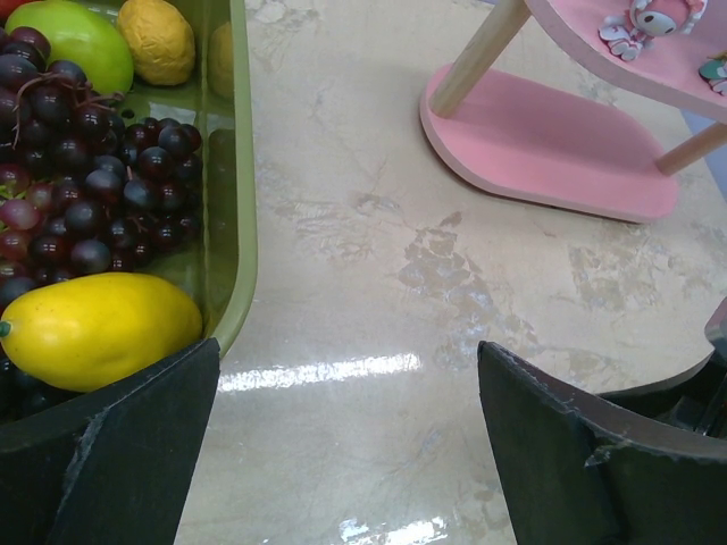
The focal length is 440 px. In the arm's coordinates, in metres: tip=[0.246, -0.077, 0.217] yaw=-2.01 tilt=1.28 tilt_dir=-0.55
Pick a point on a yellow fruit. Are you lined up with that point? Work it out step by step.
Yellow fruit: at (82, 334)
Where the gripper would land, going straight down: (258, 417)
Offset right in the image ≈ -0.099 m
Offset up in the image ≈ 0.022 m
Image right, in the arm's axes = (cos(yaw), sin(yaw)) = (cos(-2.01), sin(-2.01)) = (-0.425, -0.905)
Image up, in the arm's axes = (-sin(yaw), cos(yaw)) = (0.905, -0.425)
Move = offset right × image right + offset up × image up = -0.099 × (-0.425, -0.905) + 0.022 × (0.905, -0.425) = (0.062, 0.080) m
New position = tip + move = (0.246, -0.077) + (0.062, 0.080) = (0.308, 0.003) m
Distance to move = √(0.062² + 0.080²) = 0.101 m
Lined up (within 0.02 m)? 0.101 ≥ 0.02, so no
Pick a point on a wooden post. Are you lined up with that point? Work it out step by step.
Wooden post: at (489, 48)
Where the gripper would land, going straight down: (258, 417)
Offset right in the image ≈ 0.161 m
Offset up in the image ≈ 0.318 m
Image right, in the arm's axes = (cos(yaw), sin(yaw)) = (cos(-2.01), sin(-2.01)) = (-0.425, -0.905)
Image up, in the arm's axes = (-sin(yaw), cos(yaw)) = (0.905, -0.425)
Move = offset right × image right + offset up × image up = 0.161 × (-0.425, -0.905) + 0.318 × (0.905, -0.425) = (0.219, -0.281) m
New position = tip + move = (0.246, -0.077) + (0.219, -0.281) = (0.465, -0.358) m
Distance to move = √(0.219² + (-0.281)²) = 0.356 m
Lined up (within 0.02 m)? 0.356 ≥ 0.02, so no
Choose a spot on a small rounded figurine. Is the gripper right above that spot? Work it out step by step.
Small rounded figurine: at (650, 19)
Where the gripper would land, going straight down: (258, 417)
Offset right in the image ≈ 0.216 m
Offset up in the image ≈ 0.252 m
Image right, in the arm's axes = (cos(yaw), sin(yaw)) = (cos(-2.01), sin(-2.01)) = (-0.425, -0.905)
Image up, in the arm's axes = (-sin(yaw), cos(yaw)) = (0.905, -0.425)
Move = offset right × image right + offset up × image up = 0.216 × (-0.425, -0.905) + 0.252 × (0.905, -0.425) = (0.136, -0.303) m
New position = tip + move = (0.246, -0.077) + (0.136, -0.303) = (0.382, -0.380) m
Distance to move = √(0.136² + (-0.303)²) = 0.332 m
Lined up (within 0.02 m)? 0.332 ≥ 0.02, so no
